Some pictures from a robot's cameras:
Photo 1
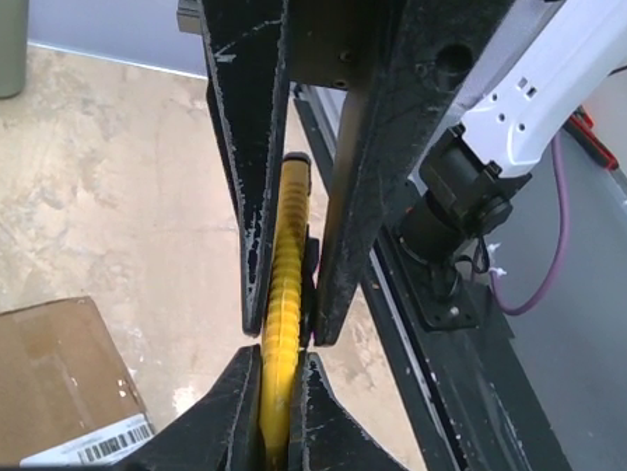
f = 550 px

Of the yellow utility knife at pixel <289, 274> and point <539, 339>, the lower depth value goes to the yellow utility knife at pixel <289, 274>.
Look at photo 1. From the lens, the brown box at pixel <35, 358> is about twenty-nine centimetres away.
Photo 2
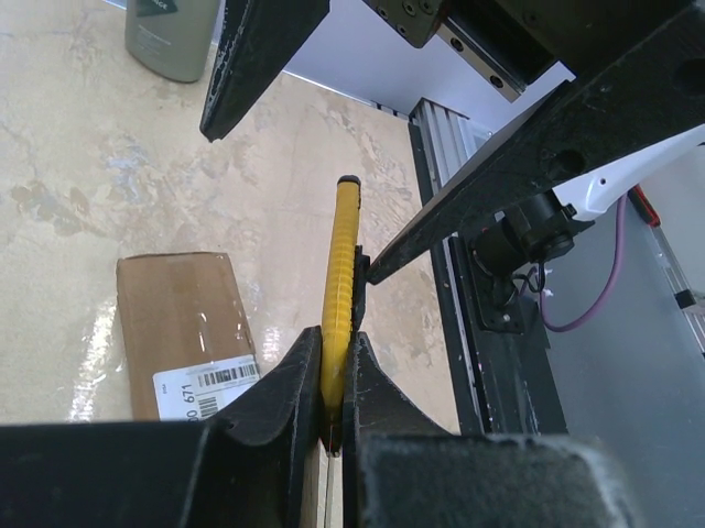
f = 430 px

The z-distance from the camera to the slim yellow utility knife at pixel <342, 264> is fifteen centimetres.
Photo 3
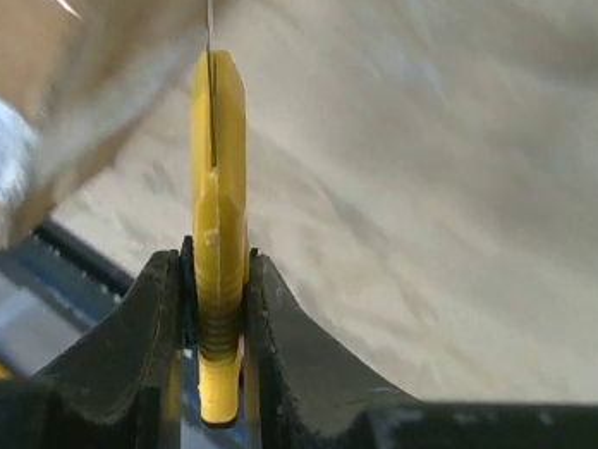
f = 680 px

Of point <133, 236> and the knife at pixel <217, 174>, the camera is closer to the knife at pixel <217, 174>.
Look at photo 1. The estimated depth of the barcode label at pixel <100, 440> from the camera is twenty-seven centimetres.
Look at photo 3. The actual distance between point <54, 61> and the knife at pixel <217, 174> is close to six centimetres.
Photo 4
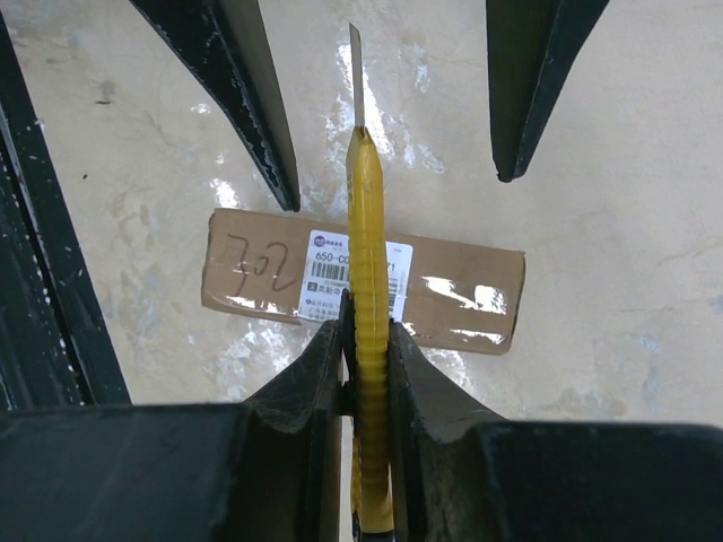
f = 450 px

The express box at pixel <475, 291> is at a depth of thirty-two centimetres.
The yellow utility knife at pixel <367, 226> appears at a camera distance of eleven centimetres.
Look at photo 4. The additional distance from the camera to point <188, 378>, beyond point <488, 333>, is eight centimetres.
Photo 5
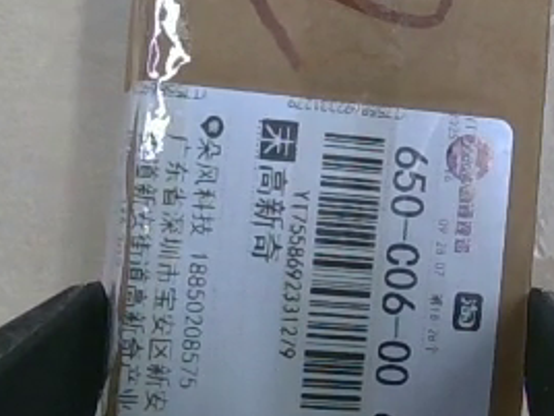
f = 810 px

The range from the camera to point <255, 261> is fourteen centimetres.
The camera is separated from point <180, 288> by fourteen centimetres.
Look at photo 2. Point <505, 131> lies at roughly thirteen centimetres from the camera.
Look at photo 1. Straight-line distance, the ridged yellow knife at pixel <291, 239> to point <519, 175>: thirty-six centimetres.
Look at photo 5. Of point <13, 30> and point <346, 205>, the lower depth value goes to point <346, 205>.
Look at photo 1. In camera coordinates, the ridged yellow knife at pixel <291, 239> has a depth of sixteen centimetres.
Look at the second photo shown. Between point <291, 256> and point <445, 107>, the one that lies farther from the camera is point <445, 107>.
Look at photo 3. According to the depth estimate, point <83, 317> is fifty-three centimetres from the camera.
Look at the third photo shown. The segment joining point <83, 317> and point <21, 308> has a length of eighteen centimetres.
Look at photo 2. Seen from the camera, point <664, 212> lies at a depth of ninety-one centimetres.
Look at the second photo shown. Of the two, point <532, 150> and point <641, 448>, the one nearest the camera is point <532, 150>.
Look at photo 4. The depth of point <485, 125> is thirty-nine centimetres.
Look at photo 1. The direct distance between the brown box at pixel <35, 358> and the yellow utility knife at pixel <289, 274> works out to twenty-one centimetres.
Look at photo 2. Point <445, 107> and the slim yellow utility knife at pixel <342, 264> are sixty-five centimetres apart.
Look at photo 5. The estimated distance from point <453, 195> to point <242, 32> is five centimetres.
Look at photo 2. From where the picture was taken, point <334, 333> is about thirteen centimetres away.
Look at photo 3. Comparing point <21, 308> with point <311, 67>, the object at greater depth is point <21, 308>.
